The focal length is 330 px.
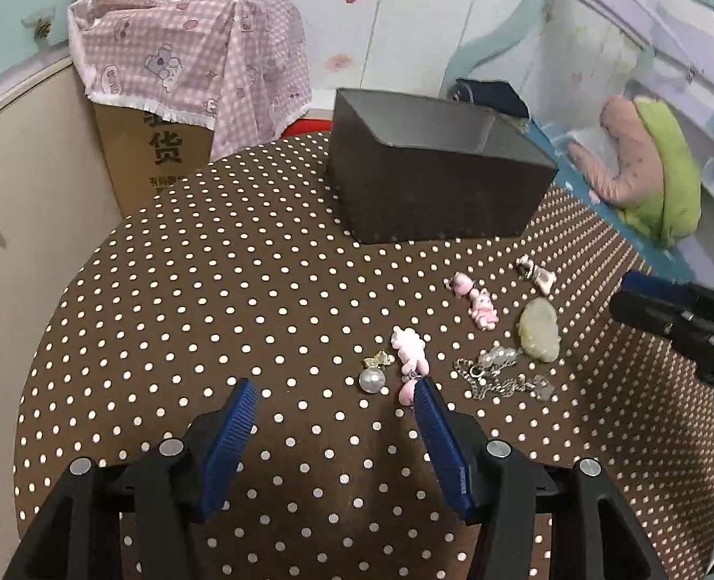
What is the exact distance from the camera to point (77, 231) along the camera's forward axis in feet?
2.127

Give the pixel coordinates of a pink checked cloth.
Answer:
(185,88)

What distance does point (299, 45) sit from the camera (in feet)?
3.340

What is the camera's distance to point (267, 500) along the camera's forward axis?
105 mm

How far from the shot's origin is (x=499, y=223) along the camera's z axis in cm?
22.0

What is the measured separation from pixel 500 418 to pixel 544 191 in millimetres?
161

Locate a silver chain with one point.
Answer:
[493,384]

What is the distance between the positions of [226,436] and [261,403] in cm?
5.1

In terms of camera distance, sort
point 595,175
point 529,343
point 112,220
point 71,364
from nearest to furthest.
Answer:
1. point 71,364
2. point 529,343
3. point 112,220
4. point 595,175

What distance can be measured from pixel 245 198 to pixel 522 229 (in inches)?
8.20

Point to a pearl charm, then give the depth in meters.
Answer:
[373,377], 0.138 meters

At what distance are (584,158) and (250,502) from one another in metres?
1.645

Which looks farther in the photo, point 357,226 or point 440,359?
point 357,226

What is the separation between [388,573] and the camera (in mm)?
92

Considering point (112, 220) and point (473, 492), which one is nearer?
point (473, 492)

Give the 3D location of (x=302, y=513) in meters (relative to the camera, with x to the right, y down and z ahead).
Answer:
(-0.020, 0.085, 0.104)

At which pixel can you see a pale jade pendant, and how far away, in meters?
[539,328], 0.171 meters

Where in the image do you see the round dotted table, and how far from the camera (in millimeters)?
(229, 284), 165 millimeters

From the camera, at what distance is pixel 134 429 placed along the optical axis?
0.109 meters

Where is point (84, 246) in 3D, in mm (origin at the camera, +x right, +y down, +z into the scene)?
(-766, -131, 699)

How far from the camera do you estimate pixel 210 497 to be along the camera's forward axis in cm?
6.0

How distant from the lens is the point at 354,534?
10.2 centimetres

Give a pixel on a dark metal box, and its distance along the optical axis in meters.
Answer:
(435,193), 0.183 meters
